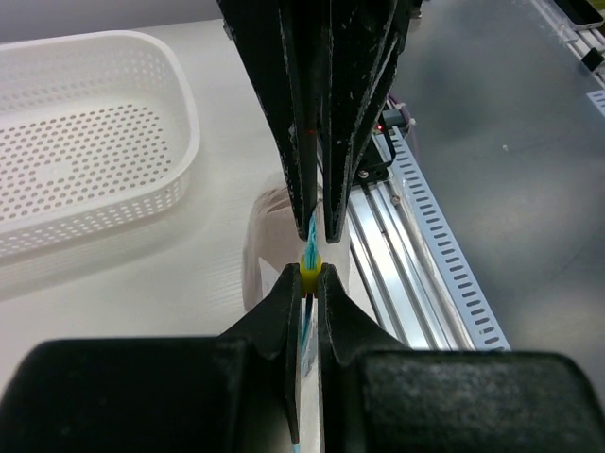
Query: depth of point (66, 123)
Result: 0.472 meters
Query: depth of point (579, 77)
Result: 0.609 meters
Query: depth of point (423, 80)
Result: 0.572 meters
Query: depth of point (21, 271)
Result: 0.390 meters
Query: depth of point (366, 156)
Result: 0.479 meters
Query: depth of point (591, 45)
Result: 0.642 meters
